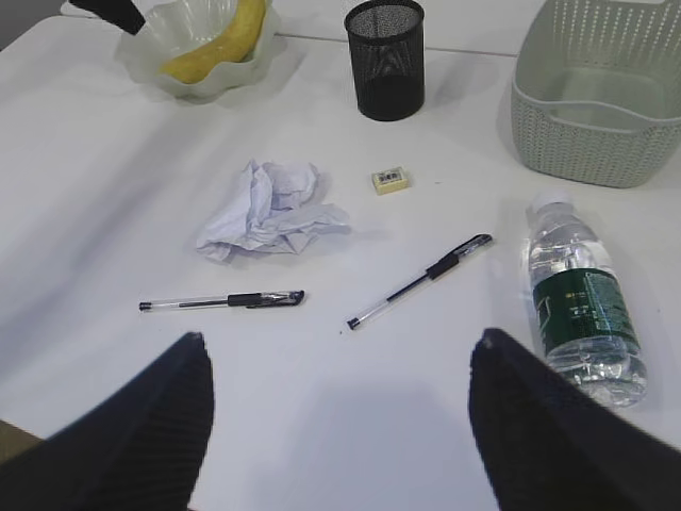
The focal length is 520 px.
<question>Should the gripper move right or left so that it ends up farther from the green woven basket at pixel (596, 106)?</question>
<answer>left</answer>
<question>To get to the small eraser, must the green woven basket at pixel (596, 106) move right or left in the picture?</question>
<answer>left</answer>
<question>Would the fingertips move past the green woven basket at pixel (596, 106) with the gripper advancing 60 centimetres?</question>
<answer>yes</answer>
